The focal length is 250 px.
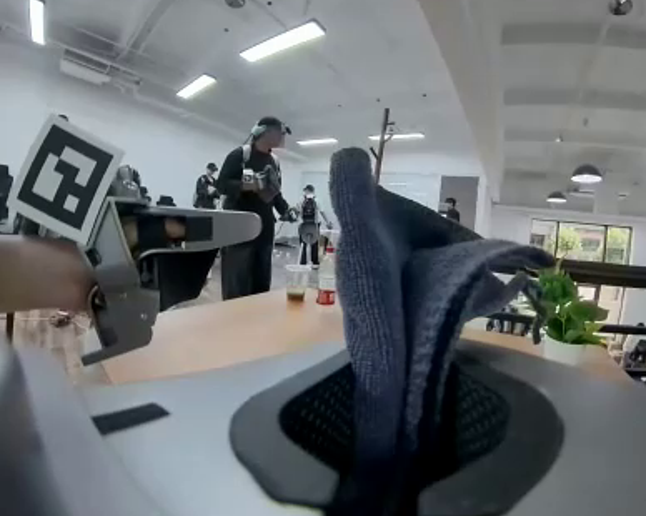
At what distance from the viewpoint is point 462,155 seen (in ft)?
15.361

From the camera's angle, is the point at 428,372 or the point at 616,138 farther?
the point at 616,138

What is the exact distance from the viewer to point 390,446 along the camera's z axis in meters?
0.081

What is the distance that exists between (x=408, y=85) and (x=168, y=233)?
15.675 feet

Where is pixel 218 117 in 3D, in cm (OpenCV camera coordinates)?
(-258.2, -312.0, 539.5)

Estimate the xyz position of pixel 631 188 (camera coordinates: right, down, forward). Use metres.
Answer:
(6.765, -1.264, 2.785)

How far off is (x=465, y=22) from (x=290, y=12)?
111.60 inches

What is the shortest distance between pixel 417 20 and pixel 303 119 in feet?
12.566

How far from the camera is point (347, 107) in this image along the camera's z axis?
482.4cm

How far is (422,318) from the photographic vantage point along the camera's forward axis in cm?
8.1

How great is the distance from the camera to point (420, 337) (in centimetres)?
8.0

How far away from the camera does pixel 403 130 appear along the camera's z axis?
4972mm

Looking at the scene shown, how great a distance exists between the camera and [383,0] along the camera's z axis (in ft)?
6.505

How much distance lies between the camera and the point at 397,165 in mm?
5667

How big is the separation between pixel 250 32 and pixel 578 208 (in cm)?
775.1

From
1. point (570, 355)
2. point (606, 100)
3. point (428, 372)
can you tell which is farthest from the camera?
point (606, 100)

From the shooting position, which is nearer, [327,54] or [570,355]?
[570,355]

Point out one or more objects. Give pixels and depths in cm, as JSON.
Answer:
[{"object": "cloth", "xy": [390, 307], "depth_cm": 8.2}]
